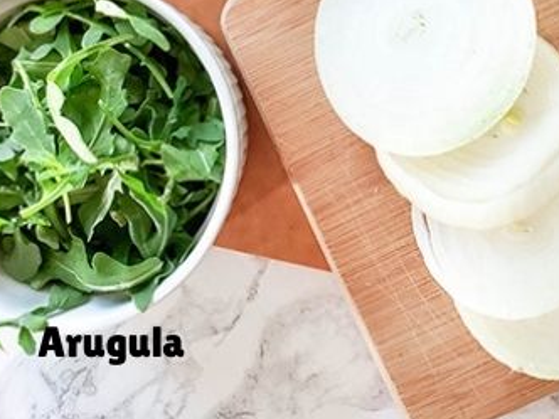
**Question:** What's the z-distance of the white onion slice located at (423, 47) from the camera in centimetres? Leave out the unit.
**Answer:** 65.5

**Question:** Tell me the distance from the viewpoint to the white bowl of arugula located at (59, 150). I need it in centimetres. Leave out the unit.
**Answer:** 62.8

